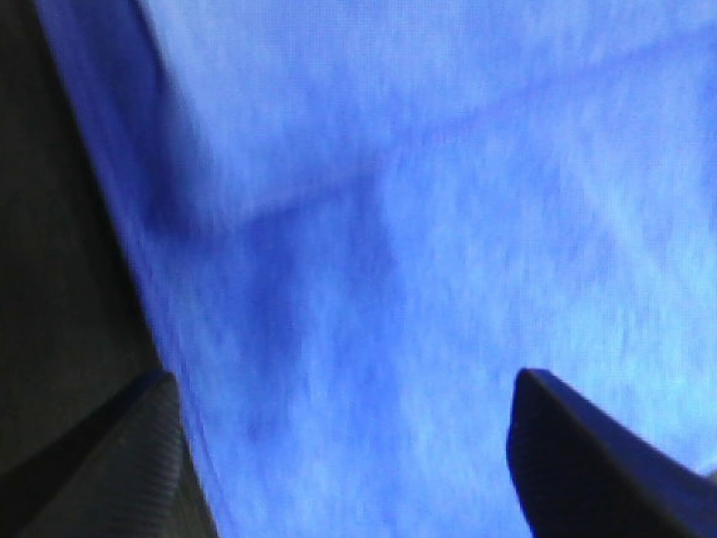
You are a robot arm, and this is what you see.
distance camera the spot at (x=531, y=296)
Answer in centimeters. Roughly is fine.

The spot at (x=531, y=296) sits about 21 centimeters away.

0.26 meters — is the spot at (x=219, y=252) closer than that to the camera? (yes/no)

yes

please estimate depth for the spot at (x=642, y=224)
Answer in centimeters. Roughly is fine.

The depth is 24 centimeters.

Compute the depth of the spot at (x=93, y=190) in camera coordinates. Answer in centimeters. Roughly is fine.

Looks like 14 centimeters.

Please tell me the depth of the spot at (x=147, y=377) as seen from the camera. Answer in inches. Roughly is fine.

4 inches.

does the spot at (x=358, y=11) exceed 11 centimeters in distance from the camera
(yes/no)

yes

